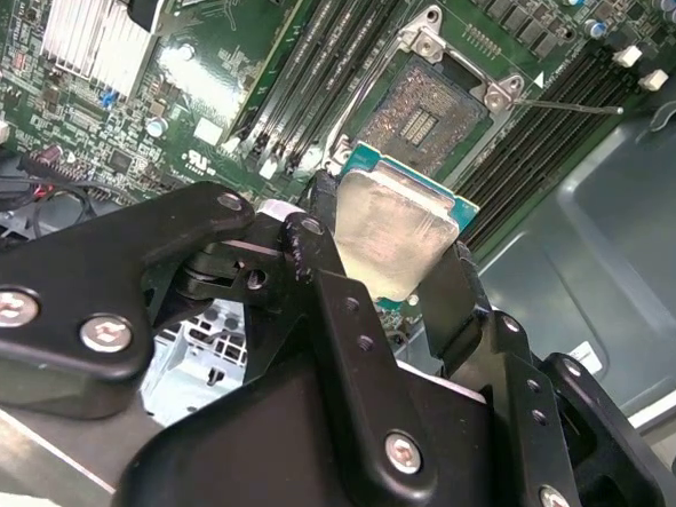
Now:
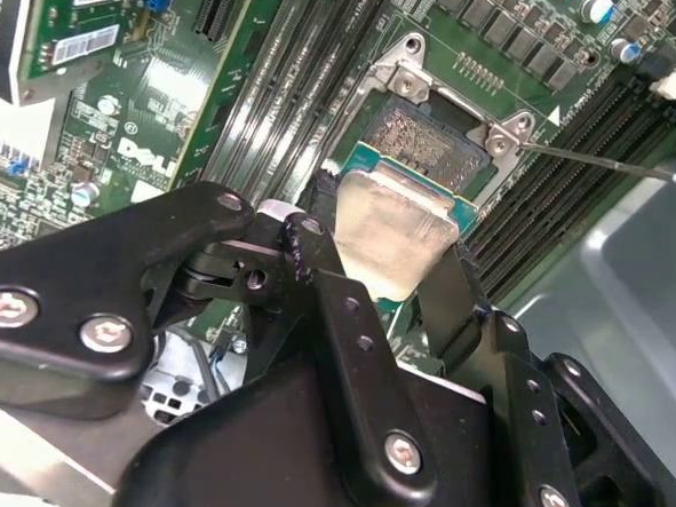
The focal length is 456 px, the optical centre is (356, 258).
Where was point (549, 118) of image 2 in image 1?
[535, 81]
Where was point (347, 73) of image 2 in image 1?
[379, 36]
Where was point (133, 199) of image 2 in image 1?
[194, 135]
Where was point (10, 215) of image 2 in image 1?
[90, 144]
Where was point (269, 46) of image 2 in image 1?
[320, 10]
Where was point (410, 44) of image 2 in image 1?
[430, 15]
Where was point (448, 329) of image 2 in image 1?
on the gripper
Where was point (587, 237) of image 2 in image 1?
[563, 183]
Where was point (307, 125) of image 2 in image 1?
[344, 76]
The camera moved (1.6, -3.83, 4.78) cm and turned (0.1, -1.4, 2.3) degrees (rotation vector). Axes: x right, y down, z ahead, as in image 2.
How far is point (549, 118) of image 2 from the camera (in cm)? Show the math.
Same point in image 1: (535, 81)
Lens distortion: small
Corrected for the turn = (535, 81) rotated by (-0.1, 1.4, -2.3) degrees = (541, 73)
Parallax in y = 73 − 118 = -45 px
Pixels from centre = 73 − 258 = -185 px
Depth = (focal length × move down − pixels from centre × move ahead) / parallax = (456 × (-3.83) − (-185) × 4.78) / (-45) = (-1746.48 − (-884.3)) / (-45) = -862.18 / (-45) = 19.2 cm
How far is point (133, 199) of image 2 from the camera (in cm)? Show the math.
Same point in image 1: (194, 135)
Lens distortion: small
Corrected for the turn = (194, 135) rotated by (-0.1, 1.4, -2.3) degrees = (202, 143)
Parallax in x = 202 − 133 = 69 px
Pixels from centre = 202 − 356 = -154 px
Depth = (focal length × move right − pixels from centre × move ahead) / parallax = (456 × 1.6 − (-154) × 4.78) / 69 = (729.6 − (-736.12)) / 69 = 1465.72 / 69 = 21.2 cm
